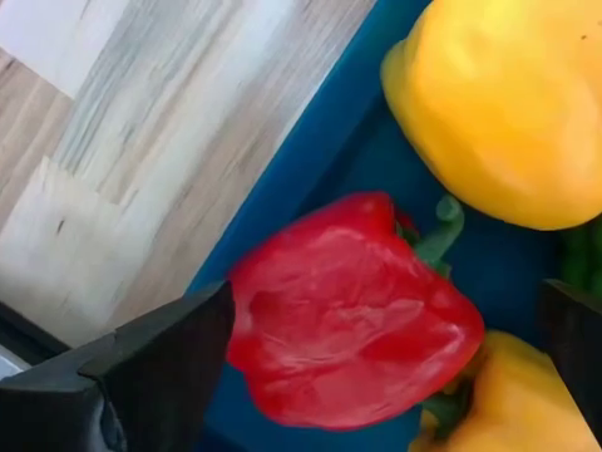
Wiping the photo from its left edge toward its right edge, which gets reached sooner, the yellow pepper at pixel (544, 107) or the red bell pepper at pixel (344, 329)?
the red bell pepper
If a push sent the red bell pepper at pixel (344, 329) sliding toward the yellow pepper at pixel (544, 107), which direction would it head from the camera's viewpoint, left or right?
right
